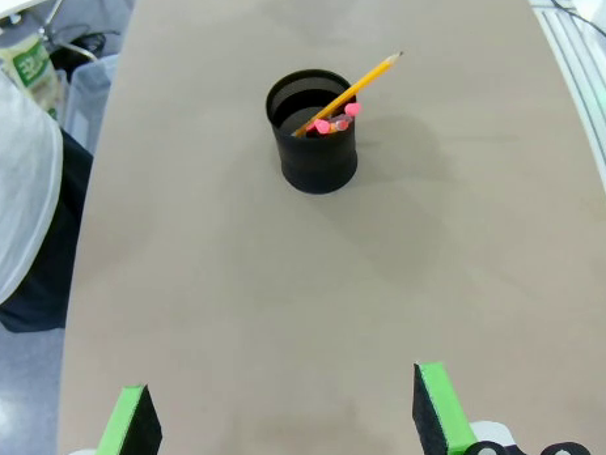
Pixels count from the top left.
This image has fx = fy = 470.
The photo places point (x=367, y=392) at a depth of 40.9 cm.
The depth of point (x=344, y=341) is 43.2 cm.
In the comparison between point (x=136, y=286) and point (x=314, y=413), the closer to the camera is point (x=314, y=413).
The distance between the camera and point (x=94, y=434) comes out to 41.6 cm.
